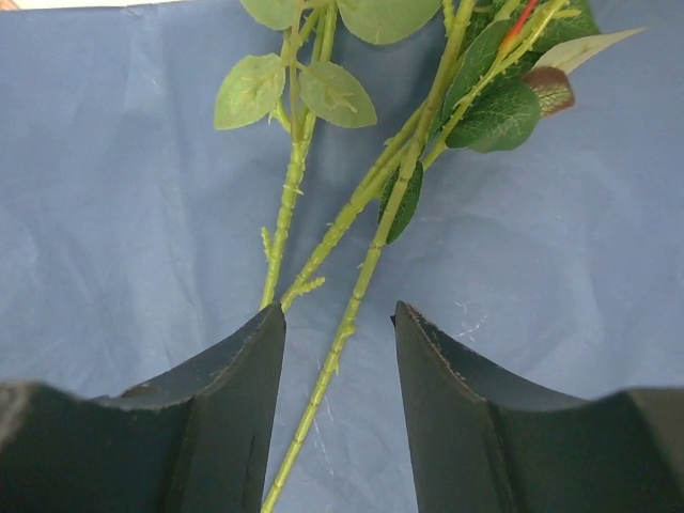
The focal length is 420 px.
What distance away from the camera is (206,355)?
97 mm

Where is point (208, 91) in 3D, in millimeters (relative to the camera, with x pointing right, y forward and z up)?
(-56, 177, 71)

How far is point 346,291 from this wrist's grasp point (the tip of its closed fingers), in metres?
0.042

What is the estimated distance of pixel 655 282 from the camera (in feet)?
0.577

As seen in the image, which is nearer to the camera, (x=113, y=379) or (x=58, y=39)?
(x=58, y=39)

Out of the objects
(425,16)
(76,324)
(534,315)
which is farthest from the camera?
(76,324)

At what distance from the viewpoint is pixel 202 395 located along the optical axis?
0.228 feet

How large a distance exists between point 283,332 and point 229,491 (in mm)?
68

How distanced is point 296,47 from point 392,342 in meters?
0.133

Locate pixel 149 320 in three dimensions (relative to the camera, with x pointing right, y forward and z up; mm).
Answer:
(-94, 204, -30)

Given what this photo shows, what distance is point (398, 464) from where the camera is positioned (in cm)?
21.0

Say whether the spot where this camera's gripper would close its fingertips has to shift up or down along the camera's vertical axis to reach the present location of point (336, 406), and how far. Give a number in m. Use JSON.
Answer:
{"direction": "down", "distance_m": 0.055}

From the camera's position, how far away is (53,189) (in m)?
0.192

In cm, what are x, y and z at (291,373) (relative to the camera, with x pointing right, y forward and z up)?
(-2.5, 20.4, -5.6)

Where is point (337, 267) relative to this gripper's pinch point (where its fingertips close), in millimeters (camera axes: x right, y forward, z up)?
(-1, 39, 14)

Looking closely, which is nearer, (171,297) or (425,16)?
(425,16)

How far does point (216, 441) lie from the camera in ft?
0.232

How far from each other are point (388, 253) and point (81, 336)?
158 millimetres

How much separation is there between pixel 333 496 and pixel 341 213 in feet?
0.491

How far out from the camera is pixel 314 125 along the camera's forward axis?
6.98 inches

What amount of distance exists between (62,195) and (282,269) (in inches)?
4.22

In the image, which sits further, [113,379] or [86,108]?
[113,379]

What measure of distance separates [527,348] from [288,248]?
4.61 inches

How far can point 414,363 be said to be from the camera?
0.367 ft

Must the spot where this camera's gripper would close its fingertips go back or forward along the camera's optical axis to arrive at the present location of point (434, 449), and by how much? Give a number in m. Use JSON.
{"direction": "back", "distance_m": 0.062}

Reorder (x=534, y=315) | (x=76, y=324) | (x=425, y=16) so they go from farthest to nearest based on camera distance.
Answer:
(x=76, y=324)
(x=534, y=315)
(x=425, y=16)

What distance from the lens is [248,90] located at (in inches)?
6.75
